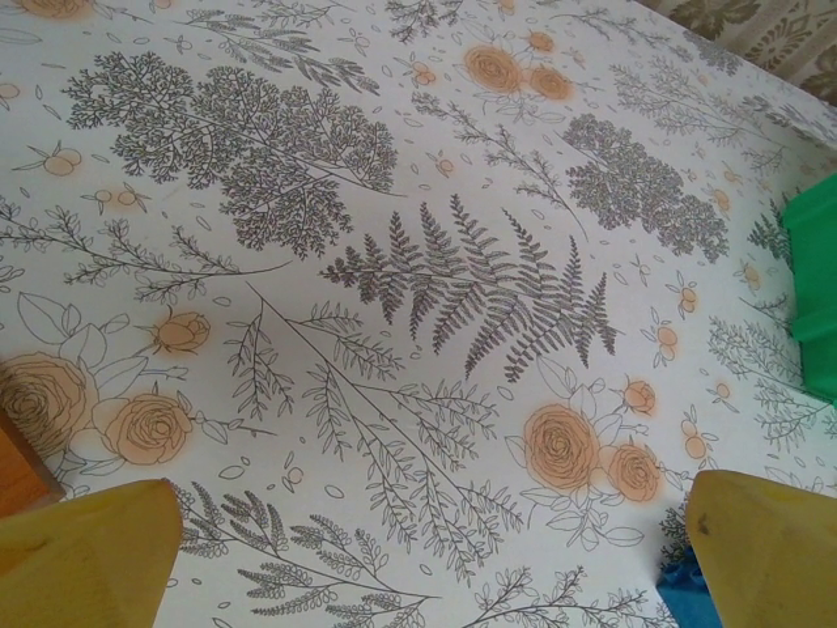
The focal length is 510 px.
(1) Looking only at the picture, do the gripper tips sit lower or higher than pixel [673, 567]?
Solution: higher
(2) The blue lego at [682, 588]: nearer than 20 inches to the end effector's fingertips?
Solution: yes
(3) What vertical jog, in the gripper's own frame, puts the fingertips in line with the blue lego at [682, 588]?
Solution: 5.0 inches down
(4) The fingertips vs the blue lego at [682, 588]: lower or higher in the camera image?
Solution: higher
